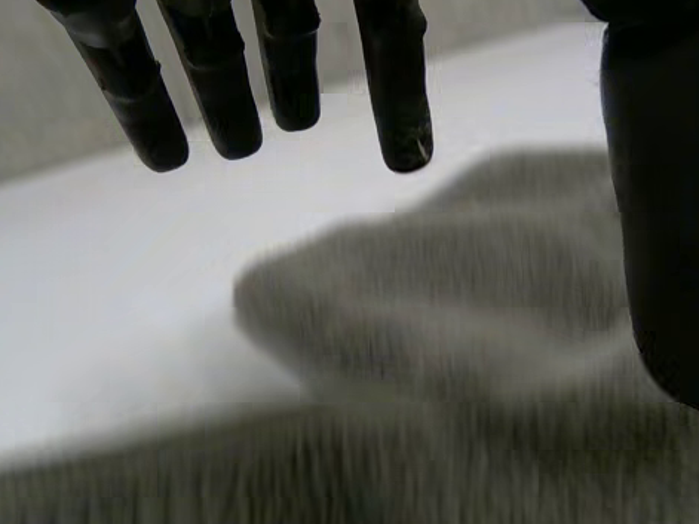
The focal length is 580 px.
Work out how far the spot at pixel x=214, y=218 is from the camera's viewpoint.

447 mm or so.

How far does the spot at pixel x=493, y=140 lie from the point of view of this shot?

485 mm.

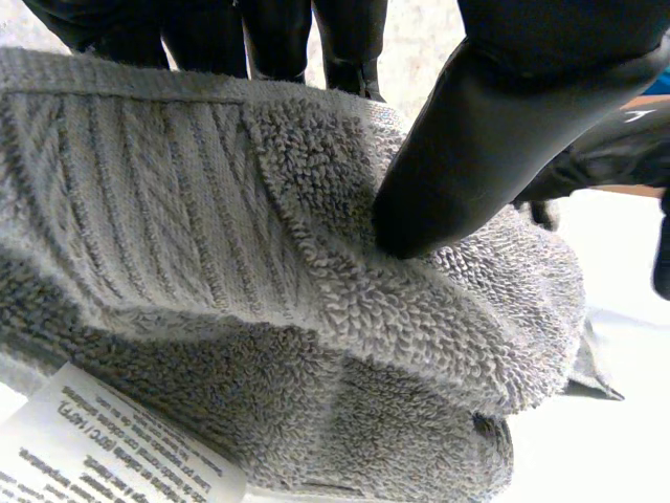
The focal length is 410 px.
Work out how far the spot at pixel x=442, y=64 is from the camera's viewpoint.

876 mm or so.

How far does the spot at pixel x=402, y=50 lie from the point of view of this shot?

816 mm.

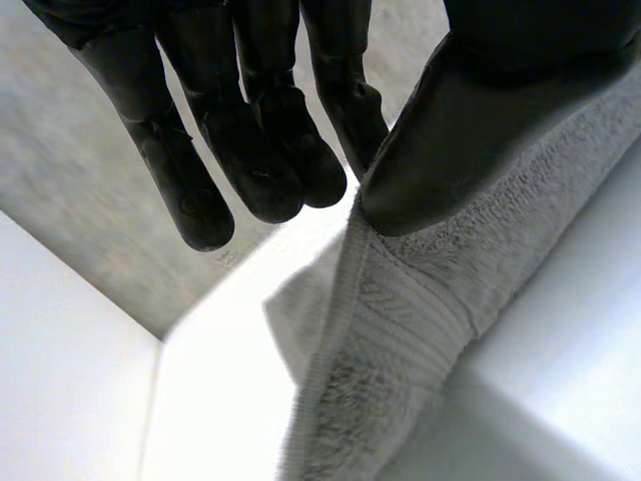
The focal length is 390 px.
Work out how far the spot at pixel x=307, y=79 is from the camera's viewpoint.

657 mm or so.

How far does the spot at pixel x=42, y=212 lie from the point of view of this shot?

569 mm.

